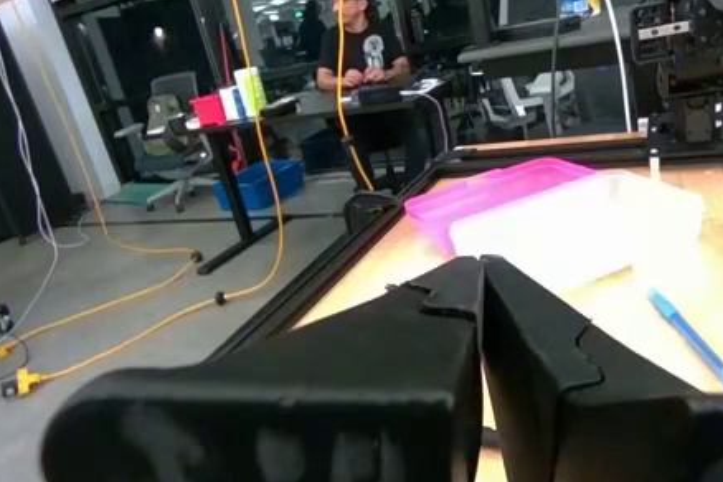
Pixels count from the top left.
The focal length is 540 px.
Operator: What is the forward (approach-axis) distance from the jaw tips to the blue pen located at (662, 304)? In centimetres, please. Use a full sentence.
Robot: Moving straight along its axis, the tool tip reaches the level of the blue pen located at (662, 304) after 26.0 cm.
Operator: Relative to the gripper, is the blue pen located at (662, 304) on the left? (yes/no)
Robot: no
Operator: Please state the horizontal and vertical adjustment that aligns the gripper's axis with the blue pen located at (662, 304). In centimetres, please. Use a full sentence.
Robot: The gripper should go 17.8 cm to the right and 16.5 cm down.
